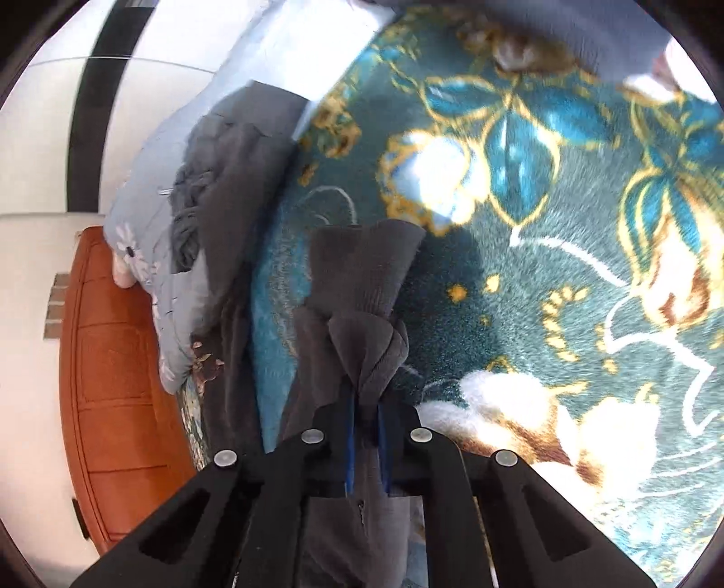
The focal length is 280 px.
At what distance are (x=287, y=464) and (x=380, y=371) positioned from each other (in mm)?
53

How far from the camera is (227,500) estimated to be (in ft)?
0.17

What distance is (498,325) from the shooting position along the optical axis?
0.13 m

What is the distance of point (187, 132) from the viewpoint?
2.185ft

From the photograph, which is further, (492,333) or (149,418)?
(149,418)

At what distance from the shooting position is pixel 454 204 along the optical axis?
148 millimetres

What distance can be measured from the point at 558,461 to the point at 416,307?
0.409 ft

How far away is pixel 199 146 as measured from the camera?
343 millimetres

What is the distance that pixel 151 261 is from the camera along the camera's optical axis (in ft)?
2.40

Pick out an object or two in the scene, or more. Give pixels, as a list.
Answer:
- ribbed cuff (362, 267)

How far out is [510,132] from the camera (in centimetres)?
11.9

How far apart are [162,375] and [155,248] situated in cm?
41.2

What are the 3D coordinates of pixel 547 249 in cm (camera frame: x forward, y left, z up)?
(11.3, -9.2, 3.0)

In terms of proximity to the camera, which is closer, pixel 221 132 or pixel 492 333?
pixel 492 333

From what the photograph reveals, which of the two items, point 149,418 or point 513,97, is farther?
point 149,418

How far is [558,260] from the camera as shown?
0.11 m

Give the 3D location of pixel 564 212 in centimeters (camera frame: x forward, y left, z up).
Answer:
(10.4, -10.1, 4.9)
